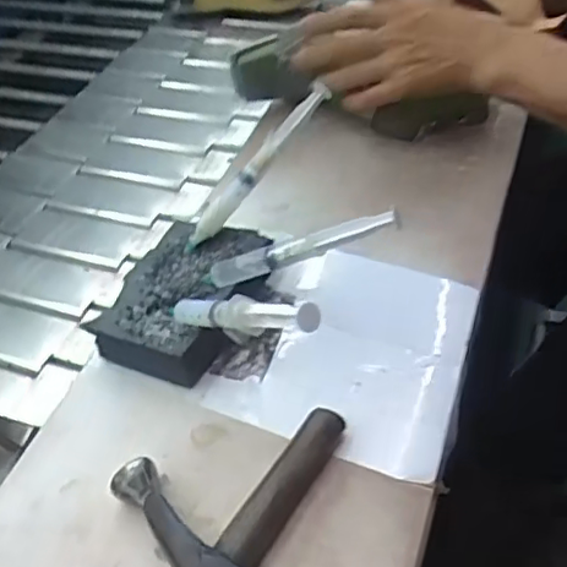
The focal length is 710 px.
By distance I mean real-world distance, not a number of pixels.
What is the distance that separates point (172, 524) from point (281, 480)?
64mm

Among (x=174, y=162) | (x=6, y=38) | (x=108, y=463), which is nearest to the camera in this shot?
(x=108, y=463)

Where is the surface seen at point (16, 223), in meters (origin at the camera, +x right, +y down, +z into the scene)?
(-0.269, -0.061, 0.719)

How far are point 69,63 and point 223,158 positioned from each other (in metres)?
0.378

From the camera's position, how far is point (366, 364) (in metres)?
0.478

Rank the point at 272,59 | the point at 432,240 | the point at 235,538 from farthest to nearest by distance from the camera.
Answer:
the point at 272,59 → the point at 432,240 → the point at 235,538

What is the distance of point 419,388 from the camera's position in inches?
18.40

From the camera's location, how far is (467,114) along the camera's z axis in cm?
66.9

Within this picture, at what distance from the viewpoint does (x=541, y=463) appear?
806 mm

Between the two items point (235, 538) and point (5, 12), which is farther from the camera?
point (5, 12)

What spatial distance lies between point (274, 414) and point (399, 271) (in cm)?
14.8

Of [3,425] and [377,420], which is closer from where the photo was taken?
[377,420]

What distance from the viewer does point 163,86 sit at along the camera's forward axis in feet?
3.016

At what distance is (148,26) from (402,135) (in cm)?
51.4

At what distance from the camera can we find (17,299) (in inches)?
25.16

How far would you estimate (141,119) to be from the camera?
0.866 metres

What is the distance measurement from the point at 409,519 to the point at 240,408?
13.0 cm

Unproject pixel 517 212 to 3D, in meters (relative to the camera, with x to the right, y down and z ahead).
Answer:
(0.250, -0.076, 0.754)

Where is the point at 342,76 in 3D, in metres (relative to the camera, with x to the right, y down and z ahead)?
(0.052, -0.184, 0.630)

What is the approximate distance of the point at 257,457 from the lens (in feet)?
1.422

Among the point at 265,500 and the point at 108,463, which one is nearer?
the point at 265,500

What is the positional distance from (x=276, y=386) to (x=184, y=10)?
0.669 meters

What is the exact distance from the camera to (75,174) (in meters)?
0.793
